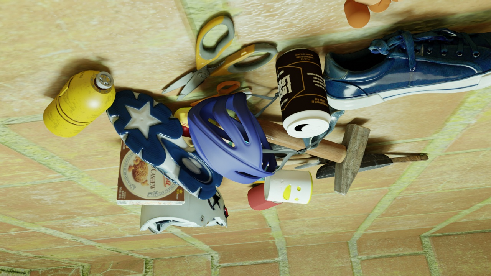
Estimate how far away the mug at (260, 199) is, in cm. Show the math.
Opposite edges: (247, 192), (281, 203)
True size ≈ 11.4 cm
Size in the image = √((281 - 247)² + (203 - 192)²) = 36 px
Focal length ≈ 350 px
Depth = focal length · true size / size in the image = 350 · 11.4 / 36 = 110.8 cm
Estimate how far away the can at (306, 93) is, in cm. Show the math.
Opposite edges: (296, 48), (307, 138)
True size ≈ 14.0 cm
Size in the image = √((307 - 296)² + (138 - 48)²) = 91 px
Depth = focal length · true size / size in the image = 350 · 14.0 / 91 = 53.8 cm
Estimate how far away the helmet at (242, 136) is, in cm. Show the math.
Opposite edges: (210, 97), (251, 183)
True size ≈ 16.4 cm
Size in the image = √((251 - 210)² + (183 - 97)²) = 95 px
Depth = focal length · true size / size in the image = 350 · 16.4 / 95 = 60.4 cm
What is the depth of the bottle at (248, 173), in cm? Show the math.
Opposite edges: (219, 173), (276, 162)
True size ≈ 15.6 cm
Size in the image = √((276 - 219)² + (173 - 162)²) = 58 px
Depth = focal length · true size / size in the image = 350 · 15.6 / 58 = 94.1 cm
